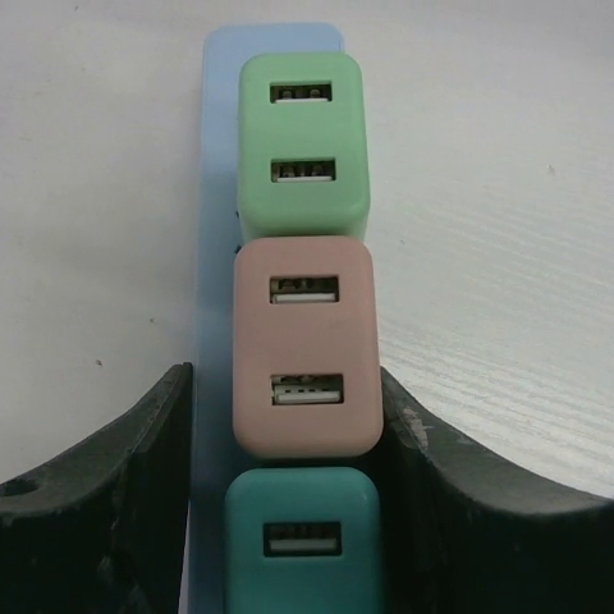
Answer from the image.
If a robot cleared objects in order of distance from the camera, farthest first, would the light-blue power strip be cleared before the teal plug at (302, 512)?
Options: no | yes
yes
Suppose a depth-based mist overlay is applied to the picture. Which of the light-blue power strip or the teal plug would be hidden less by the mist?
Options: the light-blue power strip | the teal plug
the teal plug
